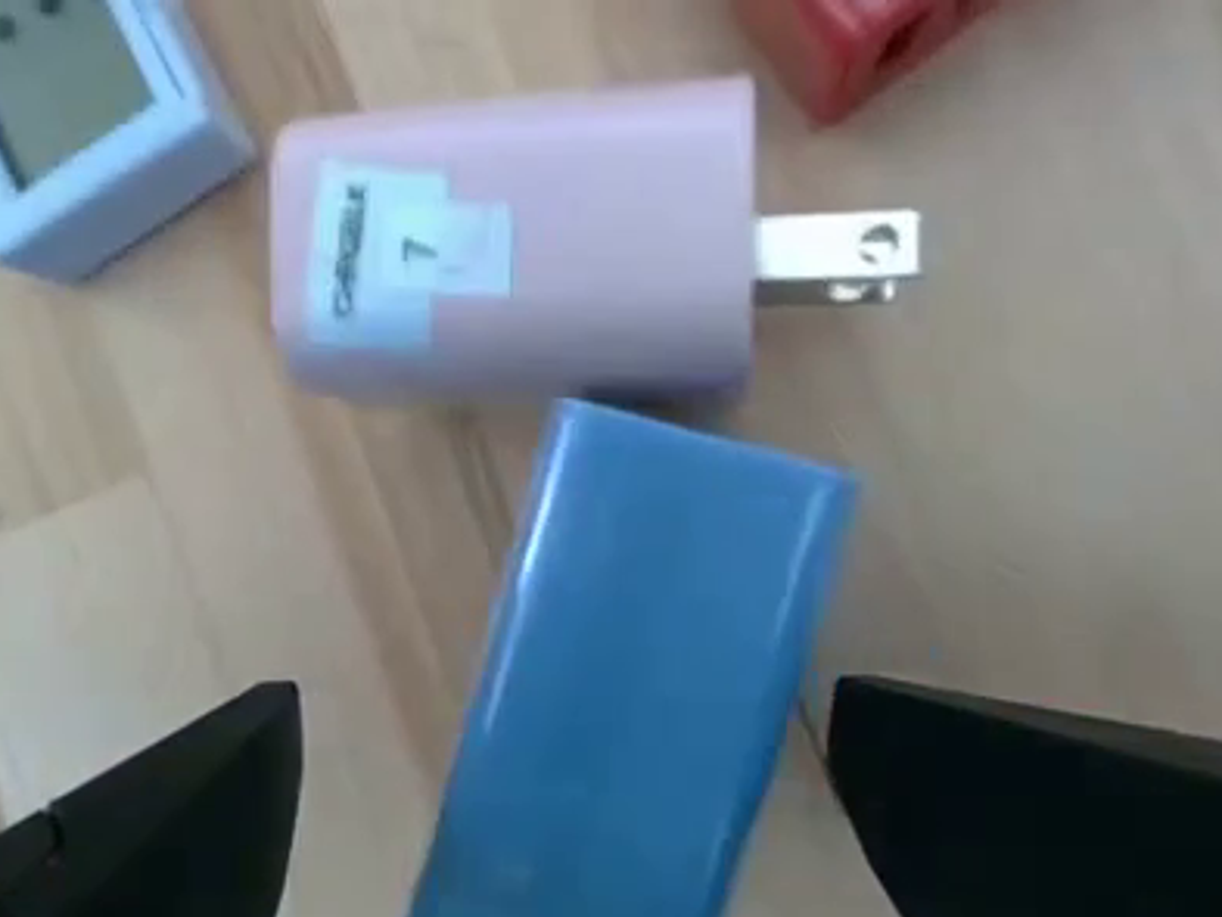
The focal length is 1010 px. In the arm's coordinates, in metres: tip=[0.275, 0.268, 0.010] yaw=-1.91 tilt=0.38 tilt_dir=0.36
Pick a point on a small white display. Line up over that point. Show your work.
Small white display: at (63, 116)
Spot straight below the gripper: (581, 724)
Error right in the image ≈ -0.068 m
Error up in the image ≈ 0.073 m
Image right, in the arm's axes = (cos(yaw), sin(yaw)) = (cos(-1.91), sin(-1.91)) = (-0.333, -0.943)
Image up, in the arm's axes = (-sin(yaw), cos(yaw)) = (0.943, -0.333)
Move = error right × image right + error up × image up = -0.068 × (-0.333, -0.943) + 0.073 × (0.943, -0.333) = (0.091, 0.040) m
Goal = tip + move = (0.275, 0.268) + (0.091, 0.040) = (0.366, 0.308) m
Length of the move = √(0.091² + 0.040²) = 0.099 m
Lined up already (within 0.02 m)? 0.099 ≥ 0.02, so no
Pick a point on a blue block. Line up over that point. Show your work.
Blue block: at (638, 732)
Spot straight below the gripper: (581, 724)
Error right in the image ≈ 0.009 m
Error up in the image ≈ 0.005 m
Image right, in the arm's axes = (cos(yaw), sin(yaw)) = (cos(-1.91), sin(-1.91)) = (-0.333, -0.943)
Image up, in the arm's axes = (-sin(yaw), cos(yaw)) = (0.943, -0.333)
Move = error right × image right + error up × image up = 0.009 × (-0.333, -0.943) + 0.005 × (0.943, -0.333) = (0.002, -0.010) m
Goal = tip + move = (0.275, 0.268) + (0.002, -0.010) = (0.277, 0.258) m
Length of the move = √(0.002² + (-0.010)²) = 0.010 m
Lined up already (within 0.02 m)? 0.010 < 0.02, so yes
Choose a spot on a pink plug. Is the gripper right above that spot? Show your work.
Pink plug: at (520, 240)
Spot straight below the gripper: (581, 724)
Error right in the image ≈ -0.003 m
Error up in the image ≈ 0.047 m
Image right, in the arm's axes = (cos(yaw), sin(yaw)) = (cos(-1.91), sin(-1.91)) = (-0.333, -0.943)
Image up, in the arm's axes = (-sin(yaw), cos(yaw)) = (0.943, -0.333)
Move = error right × image right + error up × image up = -0.003 × (-0.333, -0.943) + 0.047 × (0.943, -0.333) = (0.045, -0.013) m
Goal = tip + move = (0.275, 0.268) + (0.045, -0.013) = (0.320, 0.255) m
Length of the move = √(0.045² + (-0.013)²) = 0.047 m
Lined up (within 0.02 m)? 0.047 ≥ 0.02, so no
